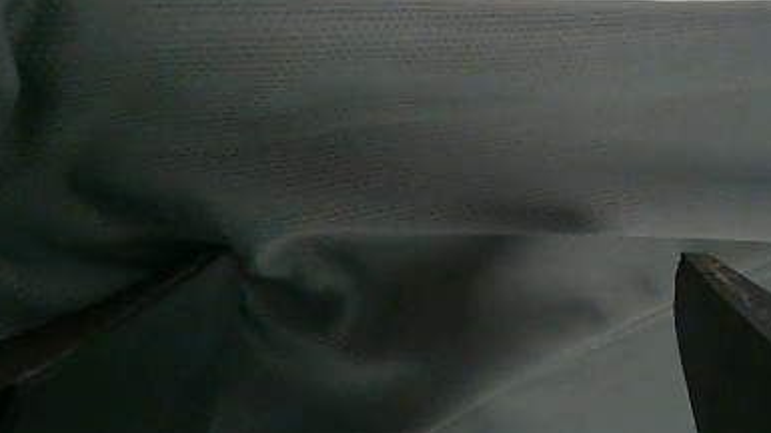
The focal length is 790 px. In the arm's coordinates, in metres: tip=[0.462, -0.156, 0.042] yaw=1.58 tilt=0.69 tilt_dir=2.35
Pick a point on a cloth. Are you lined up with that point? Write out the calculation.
Cloth: pixel (457, 191)
Going straight down, the gripper lands at: (403, 224)
Gap right in the picture ≈ 0.013 m
Gap up in the picture ≈ 0.005 m
Picture right, in the arm's axes = (cos(yaw), sin(yaw)) = (cos(1.58), sin(1.58)) = (-0.009, 1.000)
Picture up, in the arm's axes = (-sin(yaw), cos(yaw)) = (-1.000, -0.009)
Move = gap right · picture right + gap up · picture up = 0.013 · (-0.009, 1.000) + 0.005 · (-1.000, -0.009) = (-0.005, 0.013) m
Target = tip + move = (0.462, -0.156) + (-0.005, 0.013) = (0.457, -0.143) m
Length of the move = √((-0.005)² + 0.013²) = 0.014 m
Lined up (within 0.02 m)? 0.014 < 0.02, so yes
